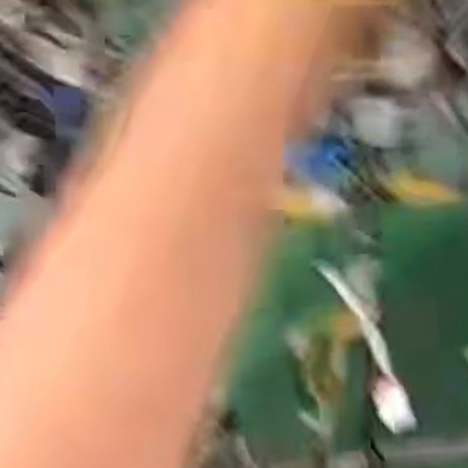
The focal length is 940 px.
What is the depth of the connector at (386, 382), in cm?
62.6
